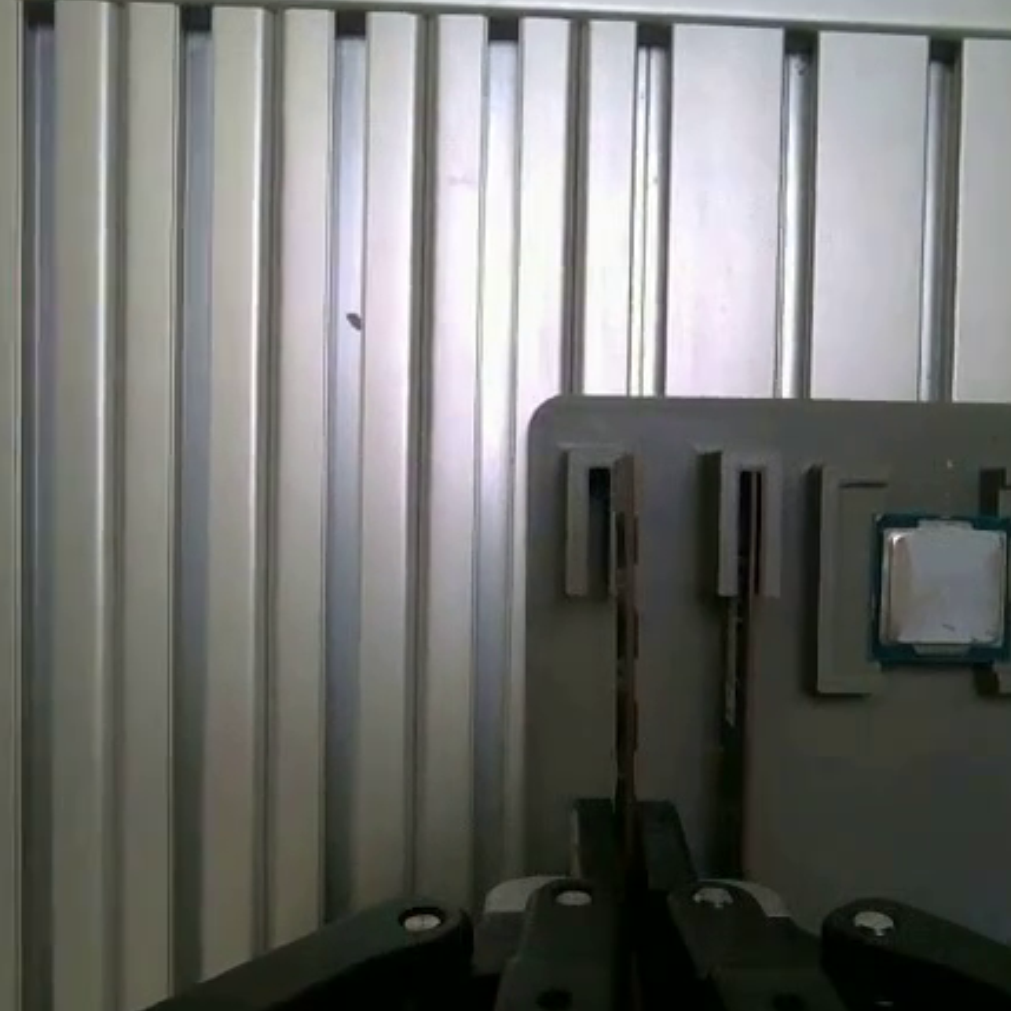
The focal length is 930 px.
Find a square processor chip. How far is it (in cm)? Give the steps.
Location: (943, 566)
Edge pixels: (941, 660), (946, 517)
Size in the image = √((946 - 941)² + (660 - 517)²) = 143 px
True size ≈ 3.6 cm
Depth = focal length × true size / size in the image = 930 × 3.6 / 143 = 23.4 cm
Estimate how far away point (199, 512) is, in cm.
24.3
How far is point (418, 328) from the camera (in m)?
0.24
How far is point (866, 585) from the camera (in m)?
0.23
